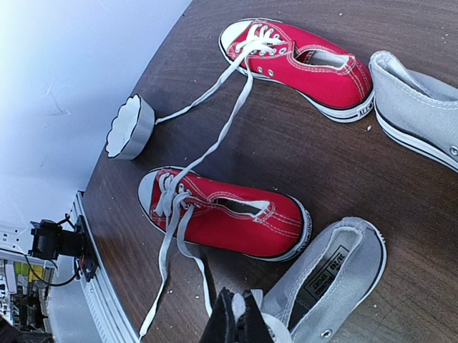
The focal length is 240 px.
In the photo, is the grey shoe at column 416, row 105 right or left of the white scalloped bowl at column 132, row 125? right
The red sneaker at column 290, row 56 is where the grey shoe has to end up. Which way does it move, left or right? left
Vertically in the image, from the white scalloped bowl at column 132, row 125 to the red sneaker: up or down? up
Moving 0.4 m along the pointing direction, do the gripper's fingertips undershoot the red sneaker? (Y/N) N
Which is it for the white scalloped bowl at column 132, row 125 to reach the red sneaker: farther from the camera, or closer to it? closer
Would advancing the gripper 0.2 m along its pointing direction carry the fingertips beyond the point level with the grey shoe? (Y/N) Y
